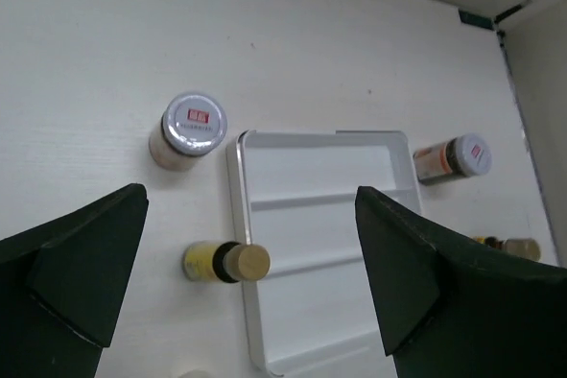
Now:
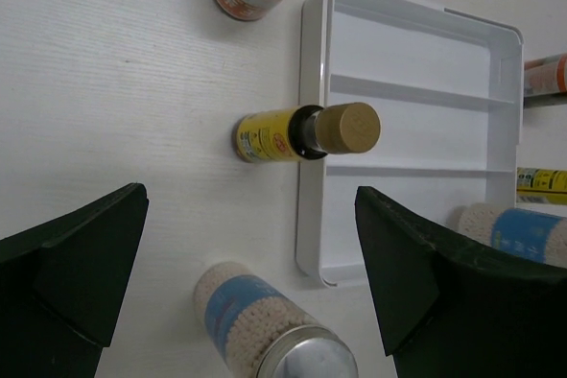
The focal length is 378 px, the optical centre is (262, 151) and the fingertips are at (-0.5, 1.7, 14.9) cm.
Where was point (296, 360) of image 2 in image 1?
out of view
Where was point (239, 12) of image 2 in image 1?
[174, 168]
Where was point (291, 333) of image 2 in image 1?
out of view
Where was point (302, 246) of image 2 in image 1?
[252, 345]
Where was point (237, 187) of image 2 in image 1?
[191, 305]
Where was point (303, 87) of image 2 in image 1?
[235, 213]
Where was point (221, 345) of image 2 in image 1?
out of view
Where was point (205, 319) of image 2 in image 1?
out of view
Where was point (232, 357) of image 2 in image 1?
out of view
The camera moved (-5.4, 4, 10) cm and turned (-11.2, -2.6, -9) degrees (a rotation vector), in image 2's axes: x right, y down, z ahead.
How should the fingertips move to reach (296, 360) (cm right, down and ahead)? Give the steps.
Same point in image 1: out of view, so can't triangulate
Depth by eye ≈ 19.0 cm
Right of the camera = (x - centre x) × depth / focal length = (296 - 262) × 19.0 / 378 = 1.7 cm
Down from the camera = (y - centre y) × depth / focal length = (360 - 151) × 19.0 / 378 = 10.5 cm
Offset = (right, down, depth) - fingertips = (1.7, 10.5, 19.0) - (-0.5, 1.7, 14.9) = (2.2, 8.8, 4.1) cm
Between the fingers? no
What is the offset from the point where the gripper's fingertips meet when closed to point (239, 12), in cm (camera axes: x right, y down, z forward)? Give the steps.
Same point in image 1: (174, 168)
Lens distortion: small
Corrected for the turn = (174, 168) rotated by (11.2, 2.6, 9) degrees = (195, 81)
Shift in y = 81 - 12 = 69 px
Pixels from centre = 81 - 151 = -70 px
Depth = (focal length × move down - pixels from centre × move ahead) / shift = (378 × 4 - (-70) × 10) / 69 = (1512 - (-700)) / 69 = 2212 / 69 = 32.1 cm
Right of the camera = (x - centre x) × depth / focal length = (239 - 262) × 32.1 / 378 = -2.0 cm
Down from the camera = (y - centre y) × depth / focal length = (12 - 151) × 32.1 / 378 = -11.8 cm
Offset = (right, down, depth) - fingertips = (-2.0, -11.8, 32.1) - (-0.5, 1.7, 14.9) = (-1.5, -13.5, 17.2) cm
Between the fingers? no
